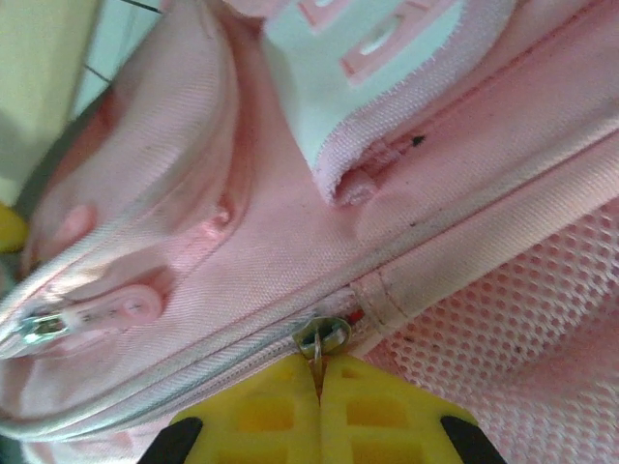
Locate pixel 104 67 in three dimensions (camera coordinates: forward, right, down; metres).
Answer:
(0.498, -0.269, -0.222)

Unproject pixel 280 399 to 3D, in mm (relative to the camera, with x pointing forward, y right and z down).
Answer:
(71, -5, 30)

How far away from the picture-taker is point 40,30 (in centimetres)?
55.0

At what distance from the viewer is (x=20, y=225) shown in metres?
0.182

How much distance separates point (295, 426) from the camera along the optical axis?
6.2cm

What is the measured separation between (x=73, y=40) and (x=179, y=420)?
0.696m

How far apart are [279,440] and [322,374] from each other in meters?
0.022

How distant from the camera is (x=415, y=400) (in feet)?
0.222

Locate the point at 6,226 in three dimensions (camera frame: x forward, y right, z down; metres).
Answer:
(0.177, -0.142, -0.004)

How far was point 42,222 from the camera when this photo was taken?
0.600ft

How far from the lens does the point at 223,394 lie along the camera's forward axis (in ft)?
0.237

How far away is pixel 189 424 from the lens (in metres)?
0.062

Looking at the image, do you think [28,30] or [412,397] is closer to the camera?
[412,397]

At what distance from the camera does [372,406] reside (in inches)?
2.80

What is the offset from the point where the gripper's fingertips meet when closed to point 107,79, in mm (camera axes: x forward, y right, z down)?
(398, -263, -237)

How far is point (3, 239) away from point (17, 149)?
561mm

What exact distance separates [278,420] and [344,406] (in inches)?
0.54

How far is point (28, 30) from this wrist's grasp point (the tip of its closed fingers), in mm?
689

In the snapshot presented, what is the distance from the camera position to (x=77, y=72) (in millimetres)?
582

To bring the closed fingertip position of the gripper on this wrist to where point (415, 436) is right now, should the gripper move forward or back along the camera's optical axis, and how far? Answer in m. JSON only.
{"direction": "back", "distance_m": 0.035}

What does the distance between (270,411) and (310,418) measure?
12 millimetres

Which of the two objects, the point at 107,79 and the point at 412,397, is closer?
the point at 412,397
